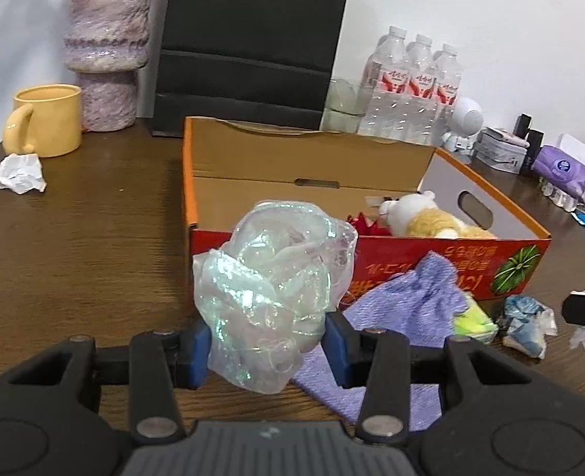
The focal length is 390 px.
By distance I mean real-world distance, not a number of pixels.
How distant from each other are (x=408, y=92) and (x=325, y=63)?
211 mm

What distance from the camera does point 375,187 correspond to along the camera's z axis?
50.1 cm

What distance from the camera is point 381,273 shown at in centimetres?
26.7

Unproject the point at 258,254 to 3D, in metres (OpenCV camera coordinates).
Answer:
(-0.012, 0.006, 0.134)

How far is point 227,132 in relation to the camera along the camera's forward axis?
41.2cm

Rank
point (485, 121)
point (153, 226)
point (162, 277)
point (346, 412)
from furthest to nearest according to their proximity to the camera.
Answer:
point (485, 121) > point (153, 226) > point (162, 277) > point (346, 412)

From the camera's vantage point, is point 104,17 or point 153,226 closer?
point 153,226

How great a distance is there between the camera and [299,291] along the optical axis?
132 mm

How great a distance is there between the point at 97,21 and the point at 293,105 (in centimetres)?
31.1

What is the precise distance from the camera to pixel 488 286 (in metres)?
0.32

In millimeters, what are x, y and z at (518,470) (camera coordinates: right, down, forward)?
(36, 37, 45)

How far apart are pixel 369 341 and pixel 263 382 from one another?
4.4cm

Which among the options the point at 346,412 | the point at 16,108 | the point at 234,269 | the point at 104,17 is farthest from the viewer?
the point at 104,17

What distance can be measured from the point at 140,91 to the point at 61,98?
208mm

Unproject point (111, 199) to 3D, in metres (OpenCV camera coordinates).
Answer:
(-0.182, -0.038, 0.359)

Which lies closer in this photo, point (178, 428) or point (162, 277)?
point (178, 428)

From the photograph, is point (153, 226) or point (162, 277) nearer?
point (162, 277)

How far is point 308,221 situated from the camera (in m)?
0.14

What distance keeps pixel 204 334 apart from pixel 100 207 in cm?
28.2

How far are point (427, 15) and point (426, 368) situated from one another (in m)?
0.74

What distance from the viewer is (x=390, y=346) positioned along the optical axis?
0.10 m

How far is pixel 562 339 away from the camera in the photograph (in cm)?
30.0

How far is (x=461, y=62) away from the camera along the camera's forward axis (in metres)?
0.70
